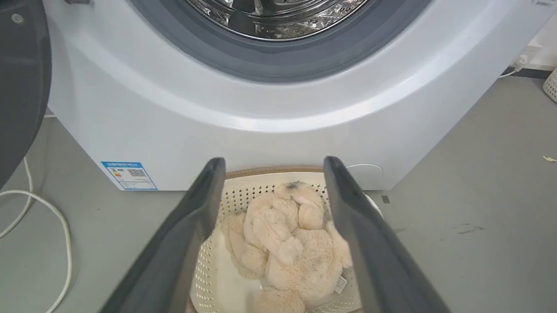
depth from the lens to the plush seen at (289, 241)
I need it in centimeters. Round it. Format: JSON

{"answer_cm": 38}

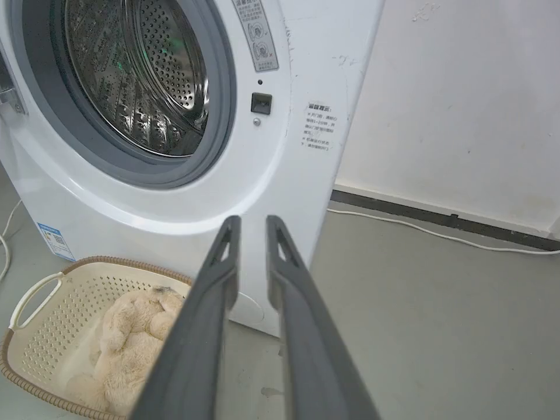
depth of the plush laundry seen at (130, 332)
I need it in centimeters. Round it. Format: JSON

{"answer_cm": 47}

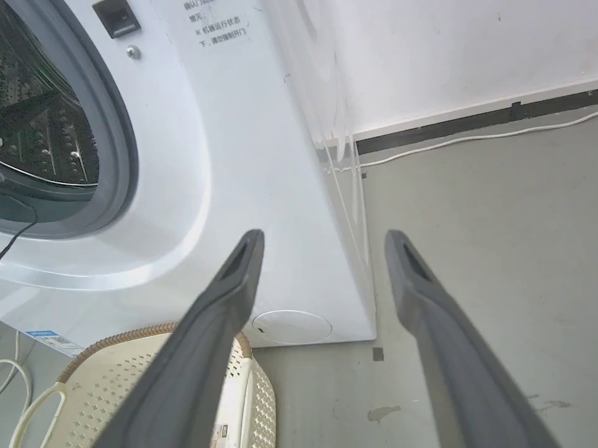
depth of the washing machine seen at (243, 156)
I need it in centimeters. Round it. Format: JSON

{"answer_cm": 23}

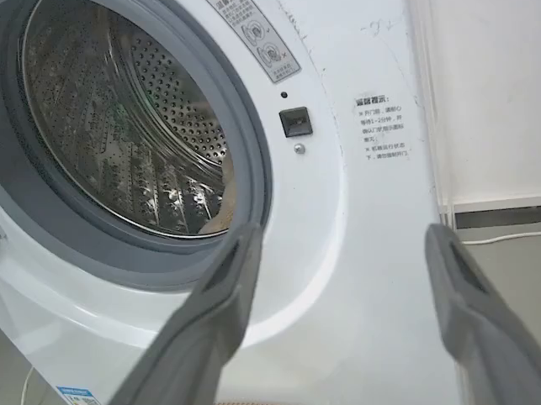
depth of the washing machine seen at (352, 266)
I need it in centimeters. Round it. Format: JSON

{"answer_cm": 35}

